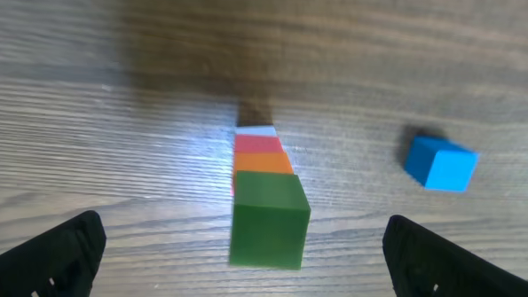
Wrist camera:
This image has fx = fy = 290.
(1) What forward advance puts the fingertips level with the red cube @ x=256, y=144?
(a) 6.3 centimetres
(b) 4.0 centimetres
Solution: (a) 6.3 centimetres
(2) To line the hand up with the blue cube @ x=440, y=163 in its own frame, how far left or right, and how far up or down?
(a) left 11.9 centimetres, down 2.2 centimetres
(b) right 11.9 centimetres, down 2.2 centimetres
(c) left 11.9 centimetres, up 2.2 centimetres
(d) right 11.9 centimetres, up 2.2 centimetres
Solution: (b) right 11.9 centimetres, down 2.2 centimetres
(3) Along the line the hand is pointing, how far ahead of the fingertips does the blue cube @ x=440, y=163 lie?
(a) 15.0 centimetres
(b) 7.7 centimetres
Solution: (b) 7.7 centimetres
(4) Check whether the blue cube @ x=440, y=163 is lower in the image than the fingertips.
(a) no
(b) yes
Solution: (a) no
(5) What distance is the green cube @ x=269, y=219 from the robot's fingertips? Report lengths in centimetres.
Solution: 1.0 centimetres
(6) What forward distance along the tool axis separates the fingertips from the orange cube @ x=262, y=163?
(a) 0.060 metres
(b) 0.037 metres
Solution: (b) 0.037 metres
